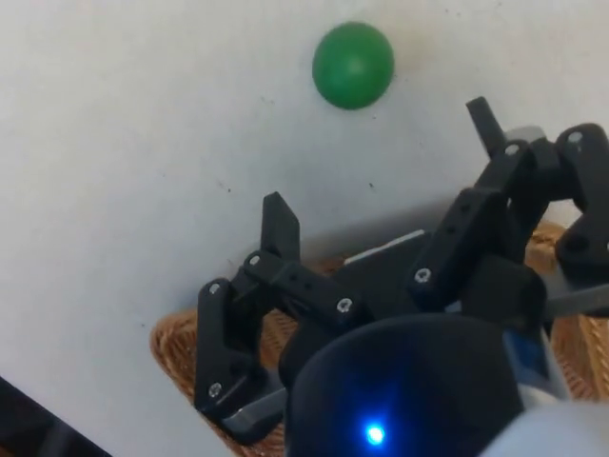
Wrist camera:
How wide do my fingers need to spread to hold the small green ball (centimetres)? Roughly is fine. Format: JSON
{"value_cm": 4}
Could you figure out which of the basket and the small green ball is farther away? Format: JSON
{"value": "basket"}
